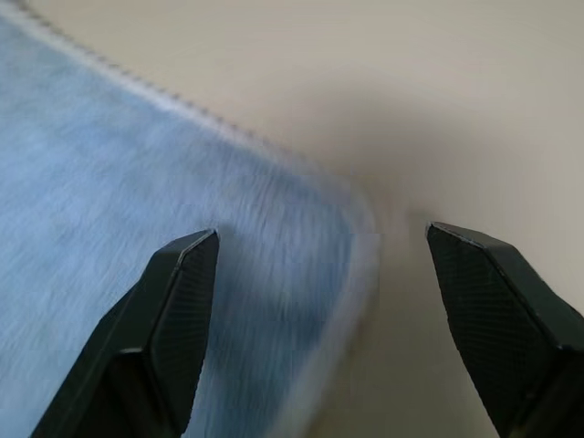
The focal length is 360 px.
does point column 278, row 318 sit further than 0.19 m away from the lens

No.

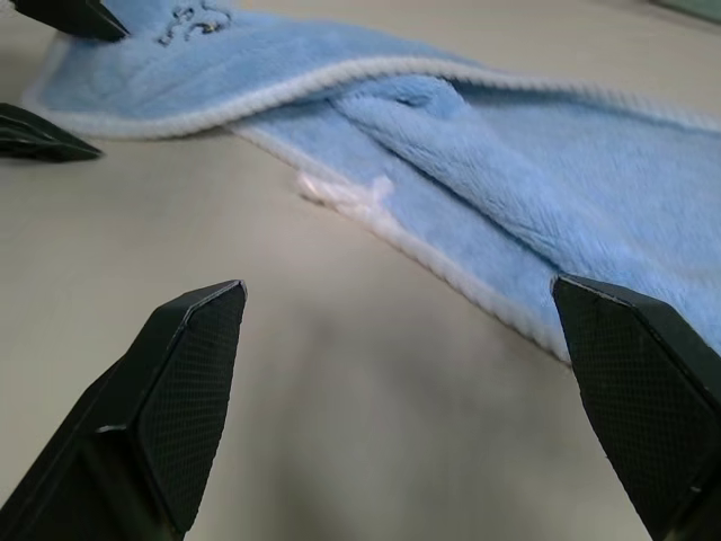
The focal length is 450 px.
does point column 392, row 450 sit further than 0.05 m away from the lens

Yes.

